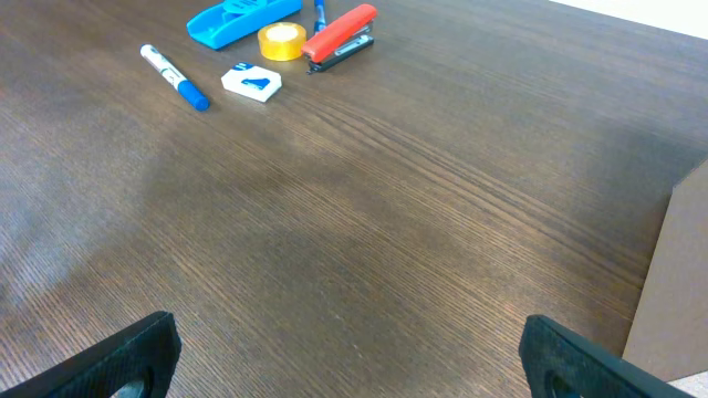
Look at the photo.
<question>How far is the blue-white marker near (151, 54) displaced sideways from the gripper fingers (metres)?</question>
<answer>left by 0.219 m</answer>
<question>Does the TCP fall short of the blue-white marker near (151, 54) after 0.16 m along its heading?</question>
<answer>yep</answer>
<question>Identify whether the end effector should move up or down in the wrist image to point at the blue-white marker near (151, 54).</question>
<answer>up</answer>
